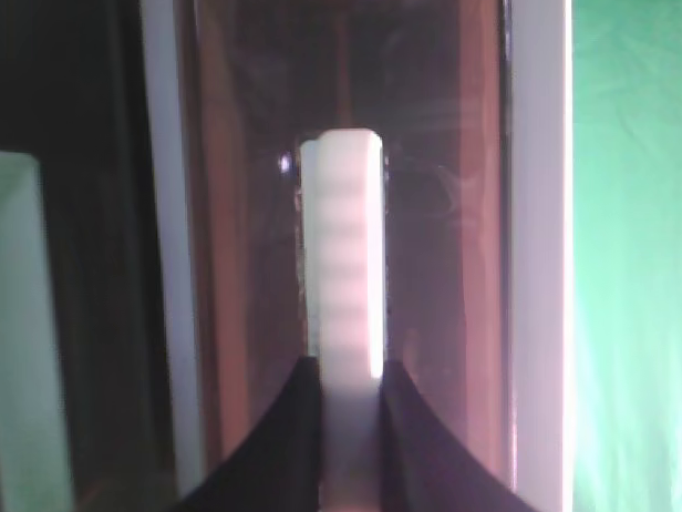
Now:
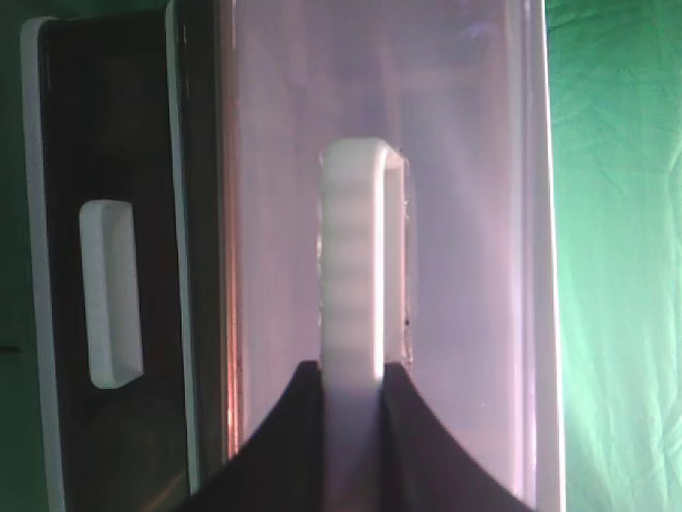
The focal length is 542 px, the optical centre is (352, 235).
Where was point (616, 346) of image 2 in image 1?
[632, 363]
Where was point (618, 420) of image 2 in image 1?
[630, 459]
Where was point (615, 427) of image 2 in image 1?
[625, 468]
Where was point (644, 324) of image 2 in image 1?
[672, 335]
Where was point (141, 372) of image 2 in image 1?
out of view
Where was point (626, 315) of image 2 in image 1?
[647, 322]
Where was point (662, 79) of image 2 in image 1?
out of view
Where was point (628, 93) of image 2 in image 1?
[665, 13]
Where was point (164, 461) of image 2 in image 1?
out of view
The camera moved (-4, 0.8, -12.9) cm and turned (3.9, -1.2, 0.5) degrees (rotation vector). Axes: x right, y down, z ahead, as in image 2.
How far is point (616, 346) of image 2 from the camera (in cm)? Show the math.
In image 1: (632, 363)
Lens distortion: small
Without the rotation = (632, 363) rotated by (-3.9, 1.2, -0.5) degrees = (653, 402)
Disparity in y = 402 - 346 = 56 px
Pixels from centre = 402 - 235 = 167 px
Depth = (focal length * move down - pixels from centre * move ahead) / disparity = (542 * 0.8 - 167 * (-12.9)) / 56 = (433.6 - (-2154.3)) / 56 = 2587.9 / 56 = 46.2 cm
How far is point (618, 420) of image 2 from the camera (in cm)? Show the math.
In image 1: (630, 459)
Lens distortion: small
Without the rotation = (630, 459) rotated by (-3.9, 1.2, -0.5) degrees = (656, 504)
Disparity in y = 504 - 420 = 84 px
Pixels from centre = 504 - 235 = 269 px
Depth = (focal length * move down - pixels from centre * move ahead) / disparity = (542 * 0.8 - 269 * (-12.9)) / 84 = (433.6 - (-3470.1)) / 84 = 3903.7 / 84 = 46.5 cm
